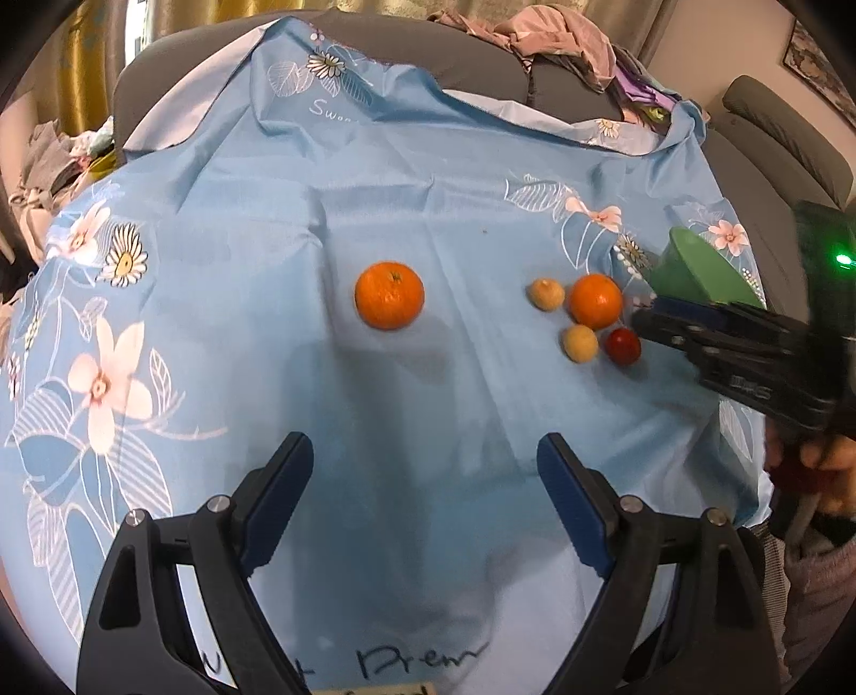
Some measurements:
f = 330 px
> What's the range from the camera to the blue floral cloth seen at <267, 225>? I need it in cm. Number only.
19
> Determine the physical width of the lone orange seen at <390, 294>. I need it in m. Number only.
0.04
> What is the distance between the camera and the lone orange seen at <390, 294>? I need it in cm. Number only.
18
